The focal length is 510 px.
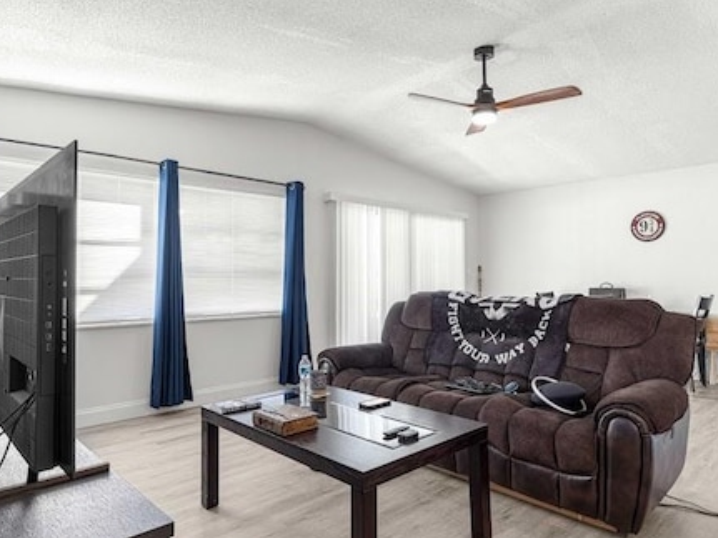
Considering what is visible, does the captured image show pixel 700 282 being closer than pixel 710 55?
No

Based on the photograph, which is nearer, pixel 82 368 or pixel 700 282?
pixel 82 368

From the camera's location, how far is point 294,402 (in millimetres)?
2629

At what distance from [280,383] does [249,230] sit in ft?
4.88

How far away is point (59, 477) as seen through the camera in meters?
1.02

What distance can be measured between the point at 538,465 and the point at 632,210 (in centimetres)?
450

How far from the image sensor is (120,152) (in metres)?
4.02

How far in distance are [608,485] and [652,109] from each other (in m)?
3.37

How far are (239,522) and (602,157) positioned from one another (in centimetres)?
498

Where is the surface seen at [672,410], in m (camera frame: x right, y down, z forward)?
(1.37, 0.62, 2.25)

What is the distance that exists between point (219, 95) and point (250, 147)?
2.53 ft

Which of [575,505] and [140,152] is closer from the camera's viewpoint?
[575,505]

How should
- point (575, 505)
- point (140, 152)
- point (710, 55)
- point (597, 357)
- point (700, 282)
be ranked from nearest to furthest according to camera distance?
point (575, 505)
point (597, 357)
point (710, 55)
point (140, 152)
point (700, 282)

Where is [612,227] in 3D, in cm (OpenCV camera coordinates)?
(297, -48, 607)

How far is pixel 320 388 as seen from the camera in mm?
2652

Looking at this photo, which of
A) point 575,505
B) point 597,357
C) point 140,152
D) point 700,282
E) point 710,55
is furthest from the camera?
point 700,282

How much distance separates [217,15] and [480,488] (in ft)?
8.90

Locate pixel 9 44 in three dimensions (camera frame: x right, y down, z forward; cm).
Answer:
(-198, -127, 291)

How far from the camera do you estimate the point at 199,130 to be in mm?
4442

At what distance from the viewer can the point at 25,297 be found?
0.86 m

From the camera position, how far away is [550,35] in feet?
10.8

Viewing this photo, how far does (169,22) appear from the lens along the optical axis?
283cm

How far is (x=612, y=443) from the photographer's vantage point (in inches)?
84.7
